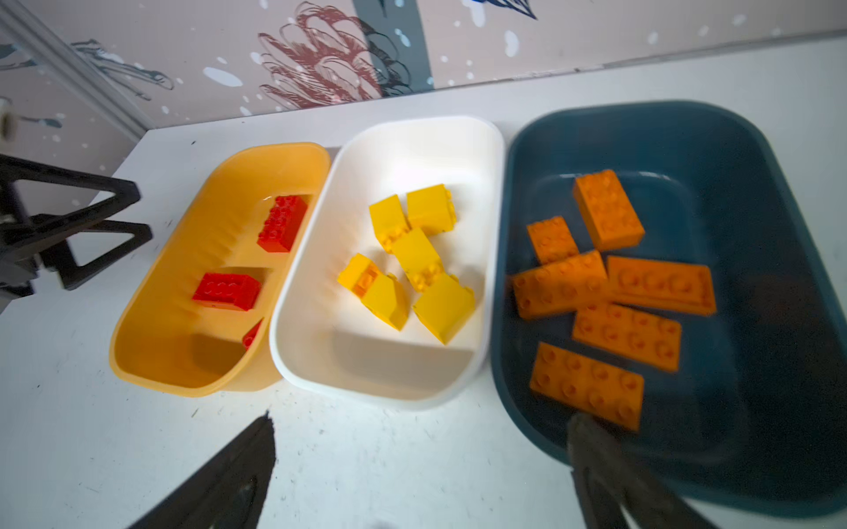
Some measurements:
Q1. Describe the move, relative to the hand, that would put the fingertips at the dark teal tray located at <742, 436>.
A1. Right: 187 millimetres, down: 75 millimetres, forward: 51 millimetres

Q2. From the camera, how far is the yellow brick located at <442, 307>?
A2. 232 millimetres

Q3. Under 100 millimetres from my fingertips to the white tray located at <336, 351>? (yes/no)
A3. No

Q4. State the distance between the gripper fingertips and the orange brick located at <578, 381>.
A4. 147 millimetres

